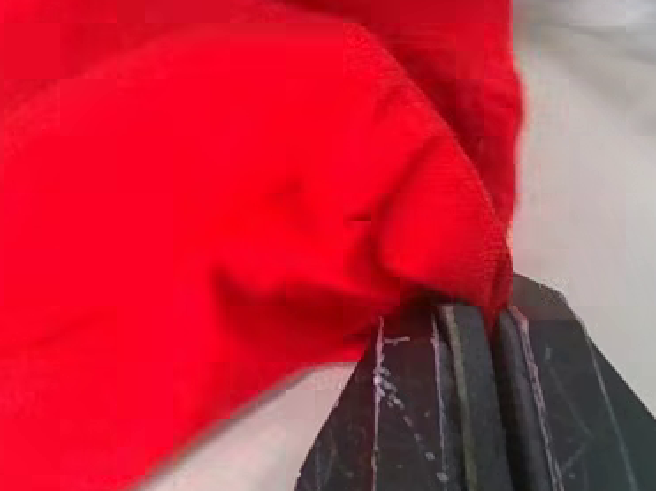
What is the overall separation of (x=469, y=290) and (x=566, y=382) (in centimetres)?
1.6

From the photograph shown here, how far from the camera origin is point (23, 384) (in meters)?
0.09

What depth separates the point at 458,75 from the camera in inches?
3.80

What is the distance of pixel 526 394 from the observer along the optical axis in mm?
64

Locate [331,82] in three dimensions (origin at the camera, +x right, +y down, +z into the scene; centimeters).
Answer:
(0.1, -2.0, 8.5)

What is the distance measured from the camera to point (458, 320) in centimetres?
7.3

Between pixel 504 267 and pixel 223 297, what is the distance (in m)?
0.04

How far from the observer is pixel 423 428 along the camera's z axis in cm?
6.3

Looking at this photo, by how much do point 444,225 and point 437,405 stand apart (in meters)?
0.02

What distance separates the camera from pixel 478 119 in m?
0.10

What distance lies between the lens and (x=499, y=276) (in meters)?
0.08

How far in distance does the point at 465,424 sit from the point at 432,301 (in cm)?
1.7

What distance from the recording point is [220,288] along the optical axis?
95 millimetres

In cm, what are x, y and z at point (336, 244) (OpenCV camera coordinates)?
(0.1, 0.0, 8.9)

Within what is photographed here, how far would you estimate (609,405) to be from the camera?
6.2 centimetres

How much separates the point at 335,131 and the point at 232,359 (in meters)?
0.03

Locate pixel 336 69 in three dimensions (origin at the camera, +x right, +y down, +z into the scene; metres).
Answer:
(0.001, -0.021, 0.085)
